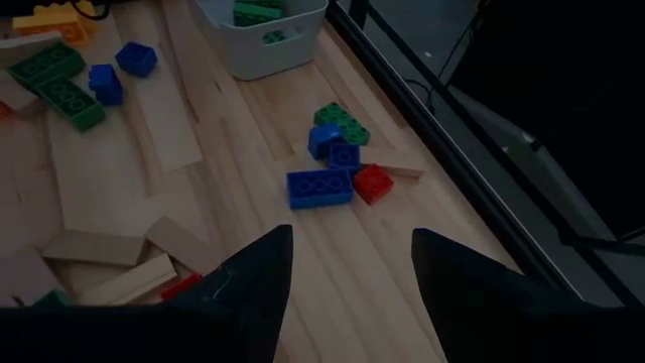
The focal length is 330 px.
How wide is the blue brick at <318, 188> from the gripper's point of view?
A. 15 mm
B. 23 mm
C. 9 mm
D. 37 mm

D.

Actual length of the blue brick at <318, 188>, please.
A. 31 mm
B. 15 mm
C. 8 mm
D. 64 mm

D.

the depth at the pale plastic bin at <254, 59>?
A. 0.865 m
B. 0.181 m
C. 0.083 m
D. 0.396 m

D.

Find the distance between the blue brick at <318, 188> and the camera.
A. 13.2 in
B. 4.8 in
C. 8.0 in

A.

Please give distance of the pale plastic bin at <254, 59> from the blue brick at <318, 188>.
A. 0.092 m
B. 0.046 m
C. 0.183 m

C.

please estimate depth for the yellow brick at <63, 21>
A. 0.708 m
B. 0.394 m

B.

